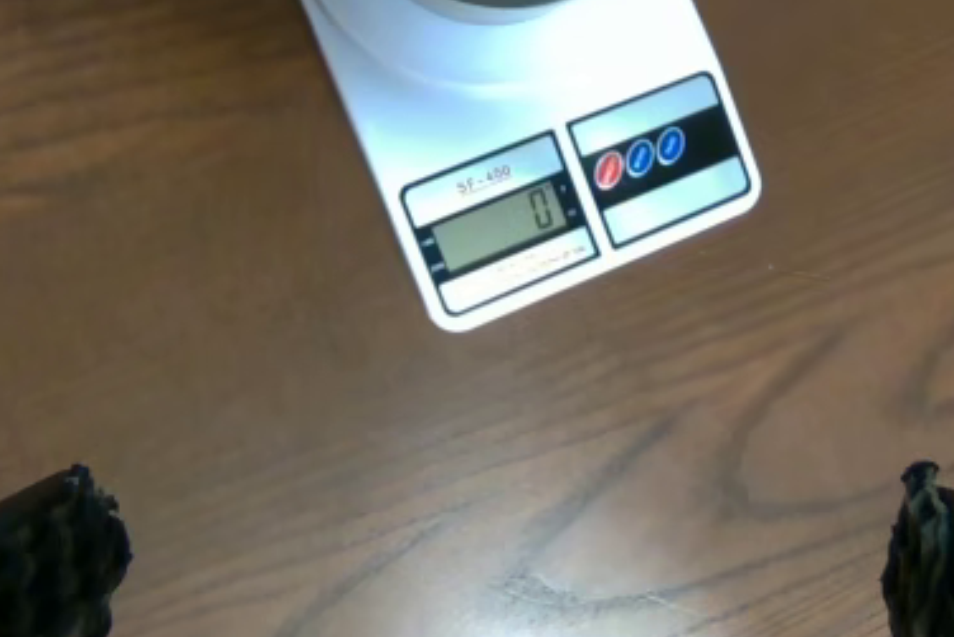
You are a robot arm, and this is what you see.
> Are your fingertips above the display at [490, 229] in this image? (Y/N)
N.
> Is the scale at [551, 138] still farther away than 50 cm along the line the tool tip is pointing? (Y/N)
N.
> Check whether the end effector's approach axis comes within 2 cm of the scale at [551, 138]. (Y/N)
N.
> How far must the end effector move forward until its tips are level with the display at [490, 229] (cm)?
About 22.8 cm.
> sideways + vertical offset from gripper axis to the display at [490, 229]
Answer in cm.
Left by 0.9 cm, then down by 7.0 cm.
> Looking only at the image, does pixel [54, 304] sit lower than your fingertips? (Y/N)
N.
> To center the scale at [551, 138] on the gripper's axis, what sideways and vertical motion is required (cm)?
Right by 1.6 cm, then down by 3.9 cm.
